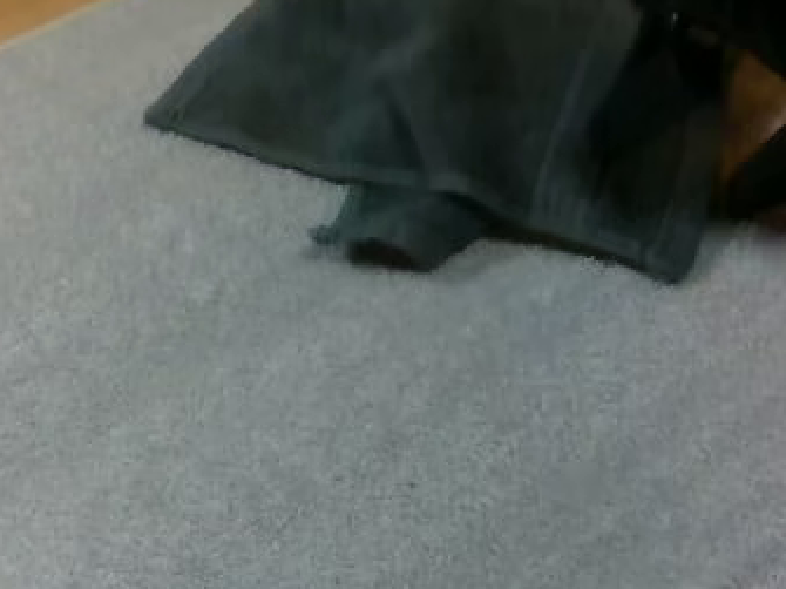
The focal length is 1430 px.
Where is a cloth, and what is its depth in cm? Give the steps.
Location: (435, 69)
Edge pixels: (185, 72), (720, 93)
Size in the image = sqrt((720 - 185)^2 + (93 - 72)^2) = 535 px
Real size: about 23.0 cm
Distance = focal length * real size / size in the image = 1430 * 23.0 / 535 = 61.5 cm
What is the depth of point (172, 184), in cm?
59.5
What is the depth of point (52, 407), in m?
0.516
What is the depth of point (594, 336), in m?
0.541
